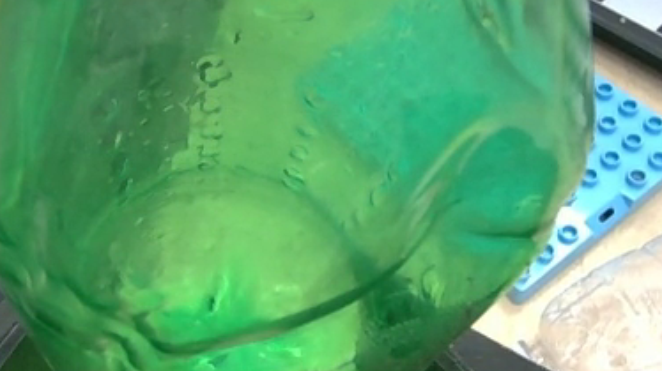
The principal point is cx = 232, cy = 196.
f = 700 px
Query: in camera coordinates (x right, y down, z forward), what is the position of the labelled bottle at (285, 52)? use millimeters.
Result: 5, -12, 60
